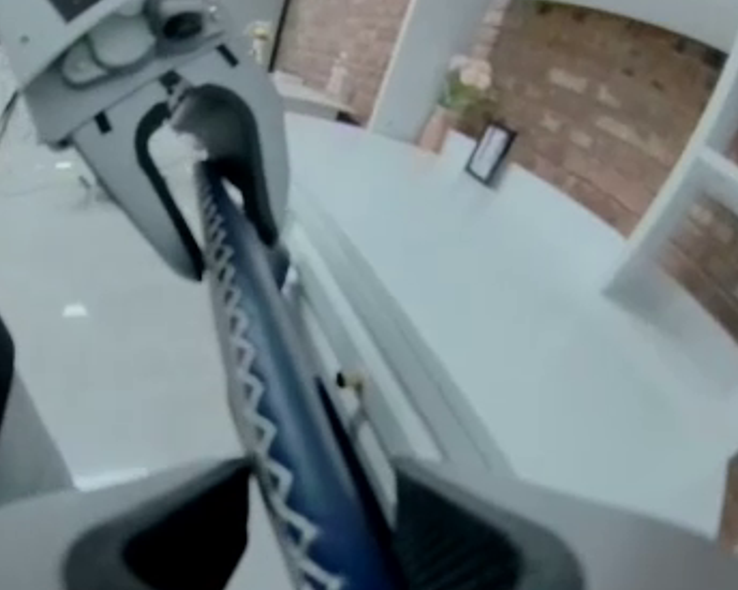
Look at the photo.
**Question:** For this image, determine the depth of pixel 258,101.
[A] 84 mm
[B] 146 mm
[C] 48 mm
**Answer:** [B]

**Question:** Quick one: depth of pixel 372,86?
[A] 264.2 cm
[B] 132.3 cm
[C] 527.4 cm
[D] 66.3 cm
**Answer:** [B]

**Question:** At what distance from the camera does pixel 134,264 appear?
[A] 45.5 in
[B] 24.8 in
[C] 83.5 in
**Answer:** [A]

